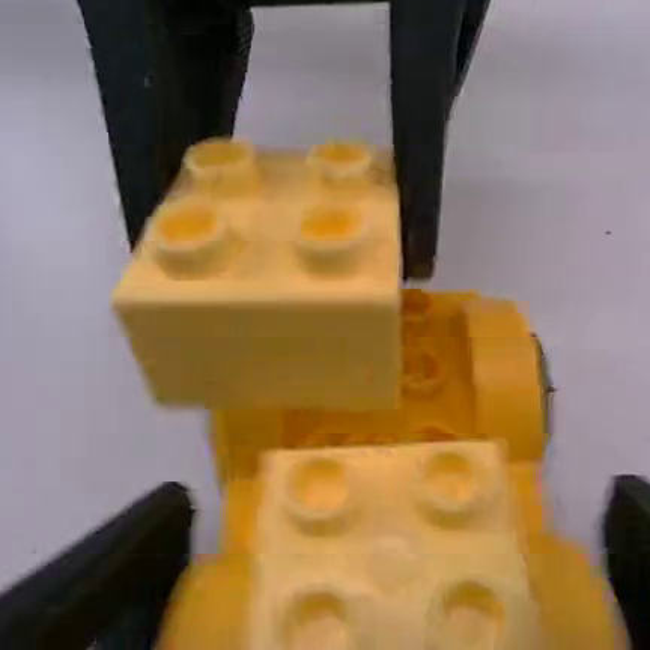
Given the gripper's current pointing direction, how far ahead of the fingertips is the car at [506, 381]?
-> 10mm
Q: lateral offset of the car at [506, 381] from the end effector's fingertips.
-> right by 17mm
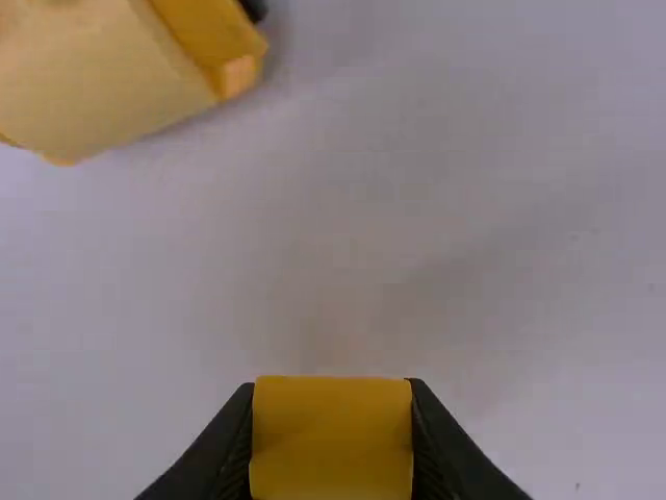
Q: lateral offset of the smaller yellow block at [331, 439] from the end effector's fingertips.
-> left by 1mm
